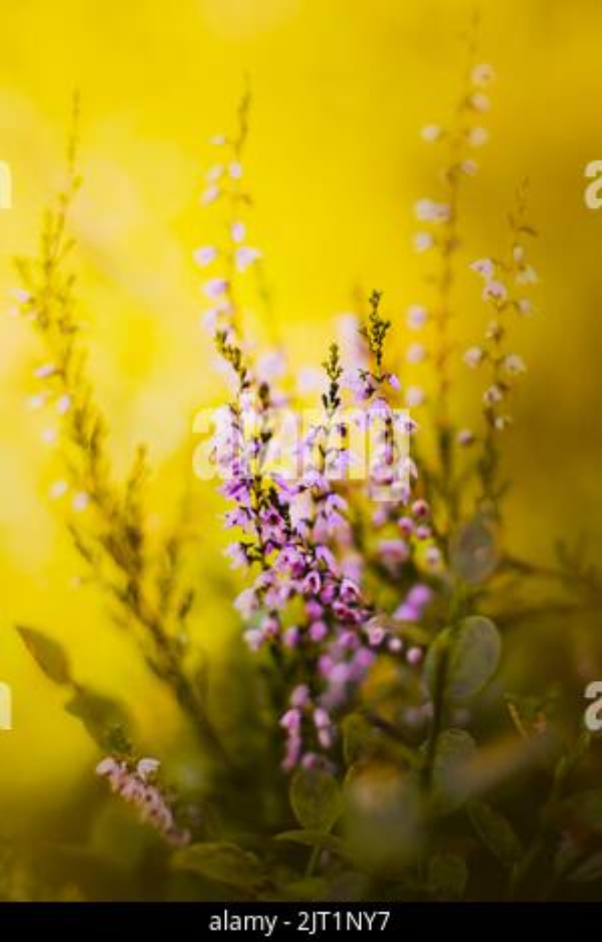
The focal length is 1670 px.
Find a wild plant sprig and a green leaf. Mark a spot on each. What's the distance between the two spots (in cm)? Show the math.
Wild plant sprig: at (91, 463), depth ≈ 39.9 cm
Green leaf: at (221, 864), depth ≈ 37.4 cm
Gap across the image ≈ 9.6 cm
Depth gap = 39.9 - 37.4 = 2.5 cm
Total distance = √(gap across the image² + depth gap²) = √(9.6² + 2.5²) = 9.9 cm
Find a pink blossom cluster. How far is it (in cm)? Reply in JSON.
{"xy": [143, 794], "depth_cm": 38.4}
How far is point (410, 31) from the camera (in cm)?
39.5
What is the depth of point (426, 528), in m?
0.401
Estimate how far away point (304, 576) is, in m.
0.382
